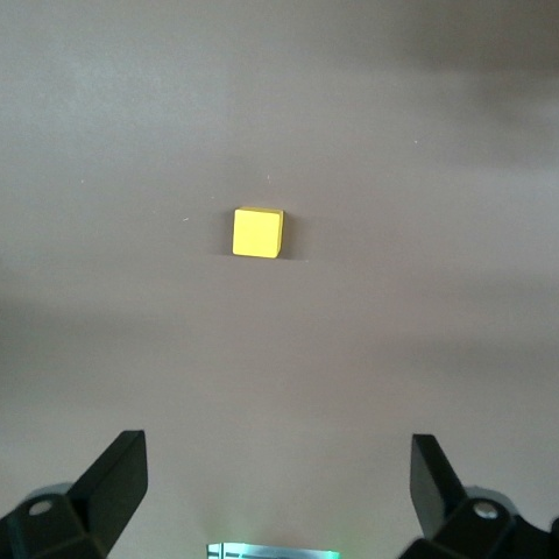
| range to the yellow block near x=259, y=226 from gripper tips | 35 centimeters |
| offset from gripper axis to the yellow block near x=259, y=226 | left 4 centimeters, then up 8 centimeters |
